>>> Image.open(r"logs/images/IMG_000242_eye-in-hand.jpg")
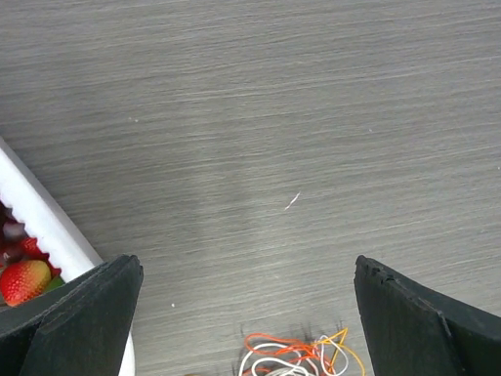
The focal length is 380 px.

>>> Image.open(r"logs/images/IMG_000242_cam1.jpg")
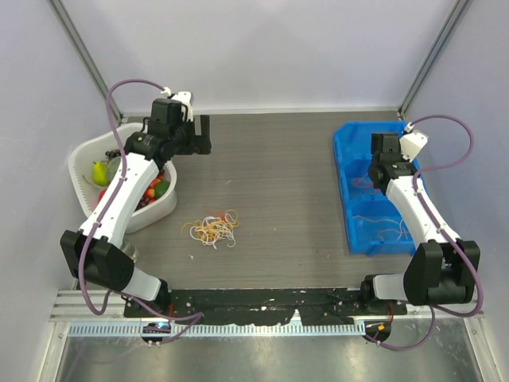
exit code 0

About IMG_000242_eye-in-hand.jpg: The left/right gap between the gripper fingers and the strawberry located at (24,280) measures 17.4cm left.
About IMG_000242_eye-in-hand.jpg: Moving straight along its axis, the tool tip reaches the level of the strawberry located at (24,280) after 7.0cm.
